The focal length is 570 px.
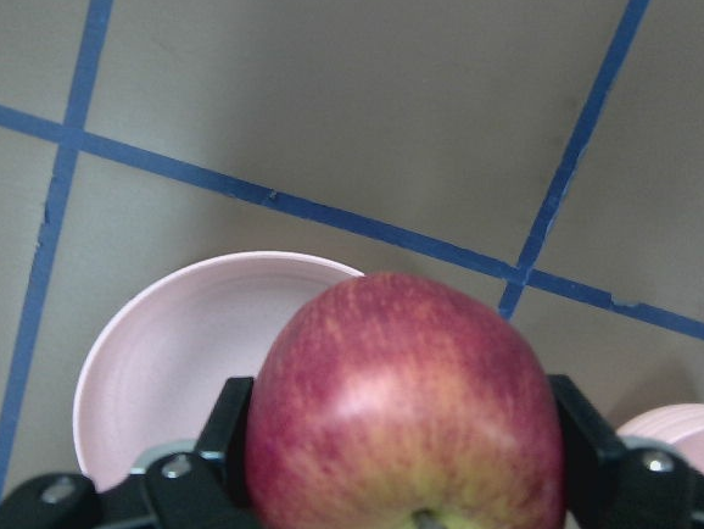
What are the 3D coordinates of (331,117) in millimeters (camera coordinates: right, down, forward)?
(-10, -72, 279)

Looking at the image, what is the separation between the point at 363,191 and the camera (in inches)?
11.37

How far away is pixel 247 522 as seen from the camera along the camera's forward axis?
81 mm

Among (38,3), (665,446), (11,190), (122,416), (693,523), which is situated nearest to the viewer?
(693,523)

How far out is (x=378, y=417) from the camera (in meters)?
0.112

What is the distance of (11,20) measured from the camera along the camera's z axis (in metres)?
0.259

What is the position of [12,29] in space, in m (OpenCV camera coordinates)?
(-0.155, -0.107, 0.260)

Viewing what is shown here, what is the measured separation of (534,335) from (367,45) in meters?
0.177

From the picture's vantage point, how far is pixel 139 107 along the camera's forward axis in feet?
0.893

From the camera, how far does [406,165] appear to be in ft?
0.940

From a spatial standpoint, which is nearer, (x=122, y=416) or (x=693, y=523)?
(x=693, y=523)

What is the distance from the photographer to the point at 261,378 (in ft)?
0.459

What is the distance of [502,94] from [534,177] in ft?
0.148

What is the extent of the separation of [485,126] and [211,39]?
0.138 meters

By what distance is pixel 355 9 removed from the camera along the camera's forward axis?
26.6 cm

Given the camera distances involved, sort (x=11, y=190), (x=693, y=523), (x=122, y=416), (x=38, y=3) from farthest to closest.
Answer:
1. (x=122, y=416)
2. (x=11, y=190)
3. (x=38, y=3)
4. (x=693, y=523)

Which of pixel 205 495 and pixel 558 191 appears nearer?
pixel 205 495

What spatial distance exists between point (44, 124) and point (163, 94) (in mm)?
59

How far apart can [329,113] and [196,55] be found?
0.067 metres

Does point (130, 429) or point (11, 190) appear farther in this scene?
point (130, 429)

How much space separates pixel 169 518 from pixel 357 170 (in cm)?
21.8

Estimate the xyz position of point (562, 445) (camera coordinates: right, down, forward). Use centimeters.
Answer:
(4.6, 4.0, 12.5)

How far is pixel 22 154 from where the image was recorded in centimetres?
27.5
